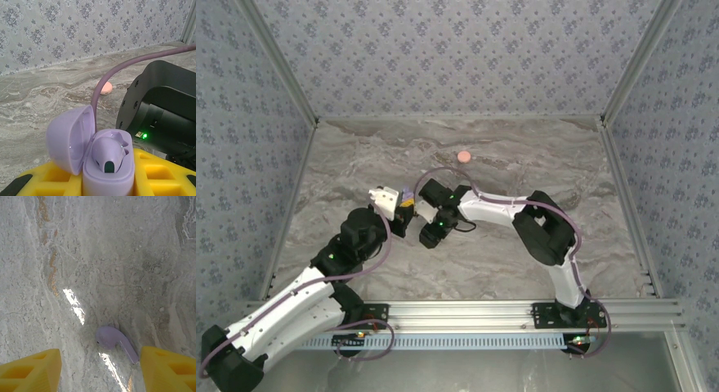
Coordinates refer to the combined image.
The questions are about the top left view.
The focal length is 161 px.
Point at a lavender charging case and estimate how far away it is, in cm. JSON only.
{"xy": [106, 173], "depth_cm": 5.6}
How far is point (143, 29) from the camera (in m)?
0.693
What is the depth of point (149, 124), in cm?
12.0
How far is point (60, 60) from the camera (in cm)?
59.9
